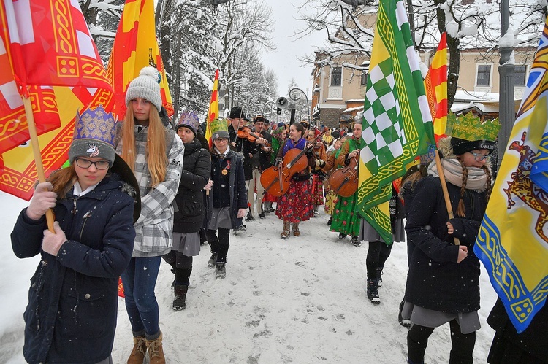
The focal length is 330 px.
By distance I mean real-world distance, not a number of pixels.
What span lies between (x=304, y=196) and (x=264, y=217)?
5.70ft

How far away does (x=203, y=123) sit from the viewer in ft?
30.5

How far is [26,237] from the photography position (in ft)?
5.32

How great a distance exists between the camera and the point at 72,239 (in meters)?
1.72

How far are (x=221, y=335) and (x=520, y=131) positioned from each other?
9.70 ft

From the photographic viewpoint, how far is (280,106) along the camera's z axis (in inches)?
409

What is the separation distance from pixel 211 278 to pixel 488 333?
10.7 feet

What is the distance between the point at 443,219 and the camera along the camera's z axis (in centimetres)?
234

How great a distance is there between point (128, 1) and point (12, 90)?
7.15 ft

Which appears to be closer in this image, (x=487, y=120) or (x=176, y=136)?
(x=487, y=120)

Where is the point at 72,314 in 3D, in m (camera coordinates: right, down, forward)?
(-1.03, 0.68, 1.67)

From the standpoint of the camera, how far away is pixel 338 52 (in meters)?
14.0

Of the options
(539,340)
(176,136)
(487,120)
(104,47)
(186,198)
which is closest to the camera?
(539,340)

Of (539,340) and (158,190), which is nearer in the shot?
(539,340)

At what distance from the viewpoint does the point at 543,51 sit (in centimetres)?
153

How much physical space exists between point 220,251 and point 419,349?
2.89m

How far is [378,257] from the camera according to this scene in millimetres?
4074

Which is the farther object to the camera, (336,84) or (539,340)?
(336,84)

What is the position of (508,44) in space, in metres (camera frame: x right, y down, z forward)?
(4.08, -2.40, 5.67)

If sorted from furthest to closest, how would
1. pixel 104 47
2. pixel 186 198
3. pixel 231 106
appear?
pixel 231 106, pixel 104 47, pixel 186 198

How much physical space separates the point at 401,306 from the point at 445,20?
30.6ft

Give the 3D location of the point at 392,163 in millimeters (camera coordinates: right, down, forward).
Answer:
(882, -141, 2426)

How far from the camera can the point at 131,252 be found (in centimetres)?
182
